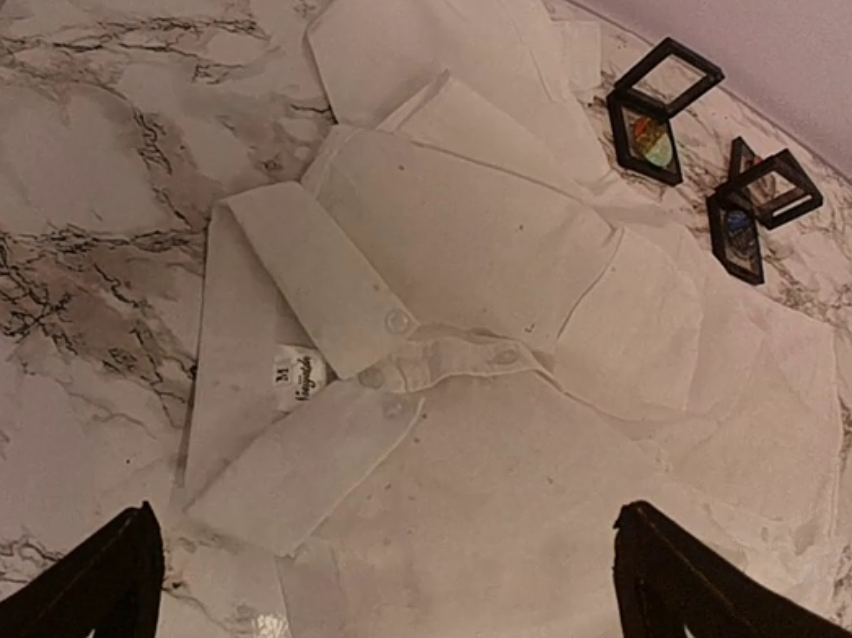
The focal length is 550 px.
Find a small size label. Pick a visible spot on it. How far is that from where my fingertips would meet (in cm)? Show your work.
Where the fingertips would meet: pixel (387, 543), depth ~ 9.3 cm
Small size label: pixel (300, 370), depth ~ 26.2 cm
Forward = object depth - fingertip depth = 26.2 - 9.3 = 16.9 cm
Right of the fingertips ~ -4.1 cm
Down from the fingertips ~ 0.1 cm
Total distance = sqrt(forward**2 + right**2 + down**2) = sqrt(16.9**2 + (-4.1)**2 + 0.1**2) = 17.4 cm
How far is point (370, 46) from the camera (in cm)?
32.0
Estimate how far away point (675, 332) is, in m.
0.332
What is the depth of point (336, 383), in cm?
26.0
